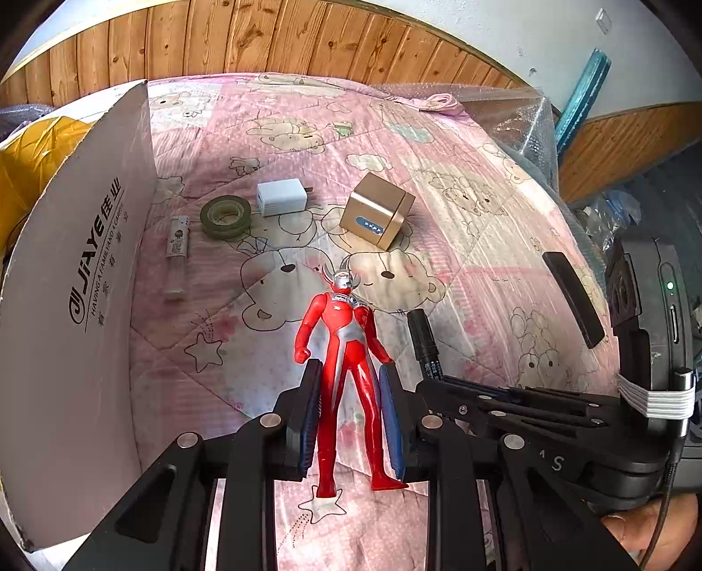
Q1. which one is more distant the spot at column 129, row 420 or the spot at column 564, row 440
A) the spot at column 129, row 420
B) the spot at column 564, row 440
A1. A

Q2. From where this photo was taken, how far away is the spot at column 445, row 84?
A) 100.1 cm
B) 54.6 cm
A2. B

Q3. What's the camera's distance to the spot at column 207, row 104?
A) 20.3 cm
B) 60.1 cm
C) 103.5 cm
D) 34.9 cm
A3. D

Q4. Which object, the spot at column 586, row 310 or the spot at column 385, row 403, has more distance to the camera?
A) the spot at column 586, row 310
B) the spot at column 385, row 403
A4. A

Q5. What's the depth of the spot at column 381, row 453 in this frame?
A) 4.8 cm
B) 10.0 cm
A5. B

